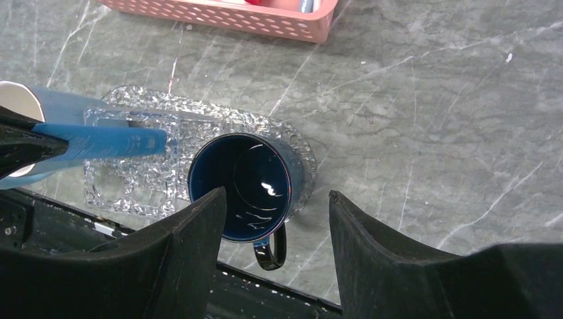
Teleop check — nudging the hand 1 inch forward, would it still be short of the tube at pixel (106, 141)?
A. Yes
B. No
A.
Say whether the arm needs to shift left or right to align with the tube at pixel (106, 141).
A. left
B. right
A.
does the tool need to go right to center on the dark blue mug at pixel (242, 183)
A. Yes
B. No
B.
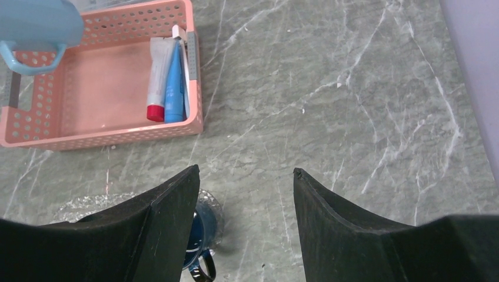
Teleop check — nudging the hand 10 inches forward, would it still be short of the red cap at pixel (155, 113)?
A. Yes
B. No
B.
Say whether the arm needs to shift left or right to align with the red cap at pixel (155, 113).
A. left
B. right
A.
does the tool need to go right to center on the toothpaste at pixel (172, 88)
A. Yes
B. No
B.
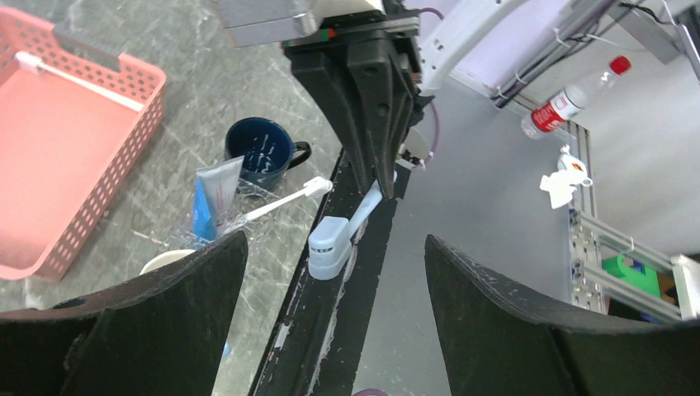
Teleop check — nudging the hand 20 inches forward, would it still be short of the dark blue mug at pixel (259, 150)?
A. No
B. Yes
A.
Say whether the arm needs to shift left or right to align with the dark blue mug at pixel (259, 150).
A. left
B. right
A.
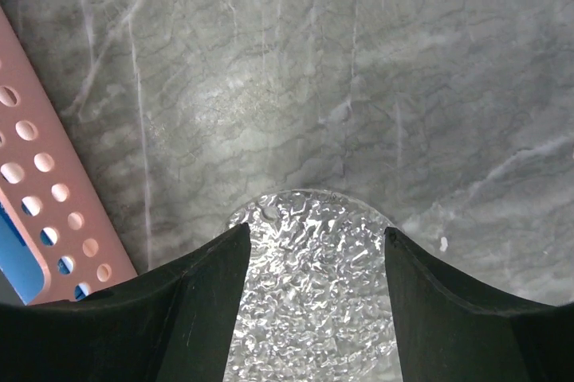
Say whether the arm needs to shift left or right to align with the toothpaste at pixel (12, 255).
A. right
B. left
B.
